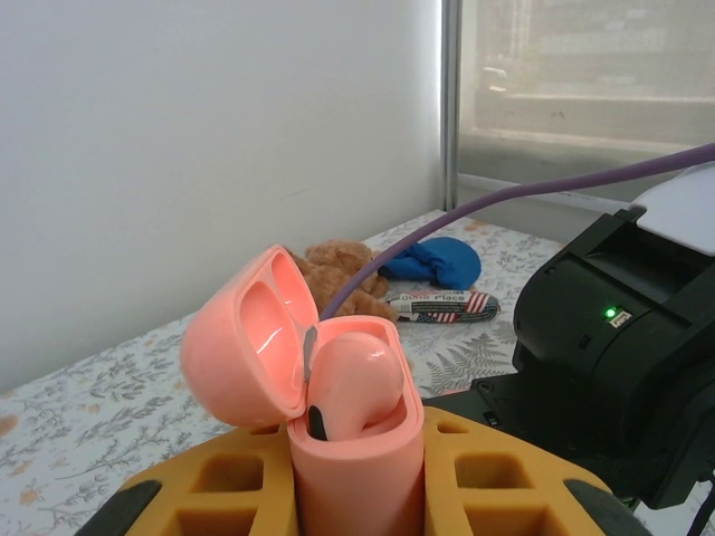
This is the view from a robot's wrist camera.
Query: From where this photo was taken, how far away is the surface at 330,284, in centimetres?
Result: Approx. 60.3 cm.
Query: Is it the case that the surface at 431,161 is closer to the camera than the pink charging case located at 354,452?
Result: No.
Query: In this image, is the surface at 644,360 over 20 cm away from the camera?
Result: No.
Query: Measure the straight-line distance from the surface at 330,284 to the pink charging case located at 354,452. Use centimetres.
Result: Approx. 54.4 cm.
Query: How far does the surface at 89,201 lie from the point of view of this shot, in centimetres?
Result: Approx. 61.1 cm.
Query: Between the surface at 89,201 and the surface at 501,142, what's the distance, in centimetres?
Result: Approx. 81.2 cm.
